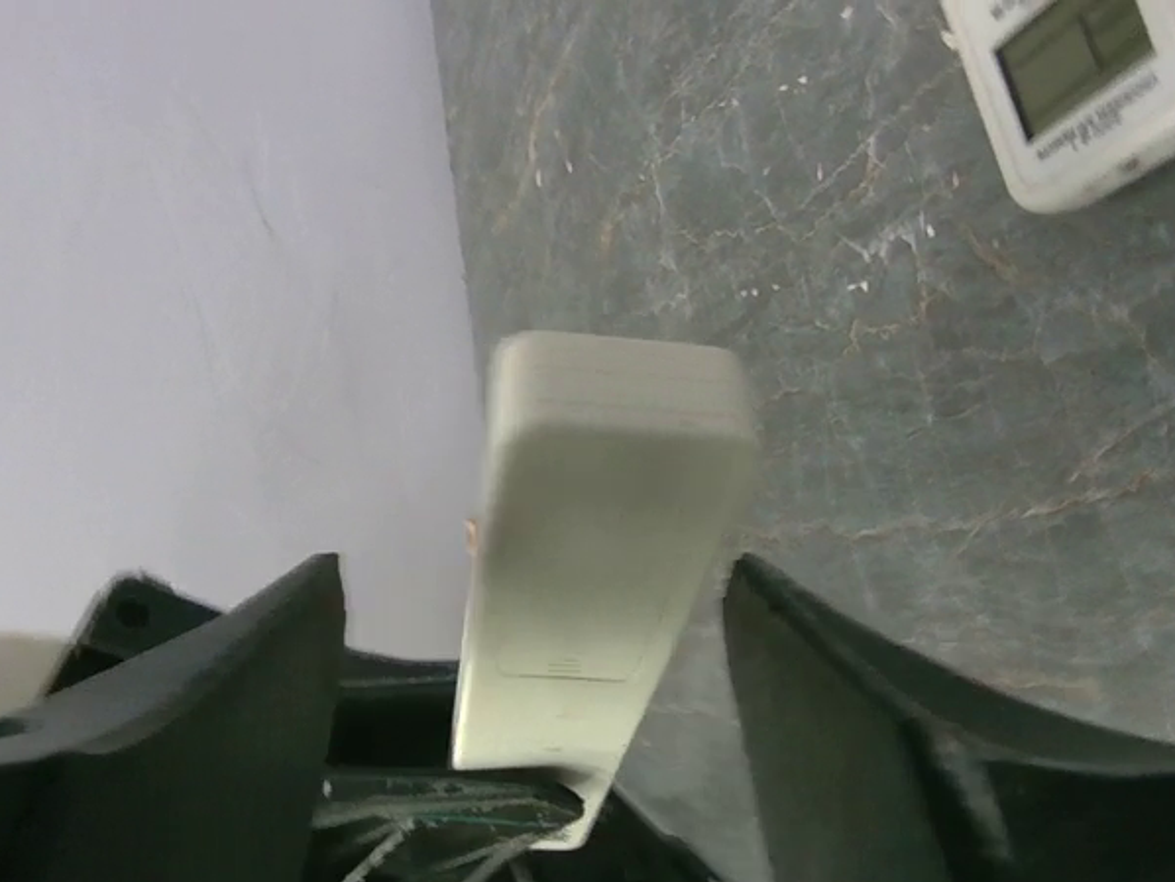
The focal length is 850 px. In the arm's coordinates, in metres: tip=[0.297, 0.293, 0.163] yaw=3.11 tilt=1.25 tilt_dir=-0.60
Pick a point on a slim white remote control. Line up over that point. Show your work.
Slim white remote control: at (619, 452)
Spot straight below the gripper: (1130, 462)
Offset right in the picture: about 0.034 m, after correcting for the viewing angle (in raw pixels, the point is left of the landing spot)
Offset up in the picture: about 0.032 m
Picture right, in the arm's axes = (cos(yaw), sin(yaw)) = (cos(3.11), sin(3.11)) = (-1.000, 0.032)
Picture up, in the arm's axes = (-sin(yaw), cos(yaw)) = (-0.032, -1.000)
Move = offset right * picture right + offset up * picture up = 0.034 * (-1.000, 0.032) + 0.032 * (-0.032, -1.000) = (-0.035, -0.031) m
Target = tip + move = (0.297, 0.293) + (-0.035, -0.031) = (0.262, 0.262) m
Length of the move = sqrt((-0.035)^2 + (-0.031)^2) = 0.047 m
Lined up already (within 0.02 m)? 0.047 >= 0.02, so no
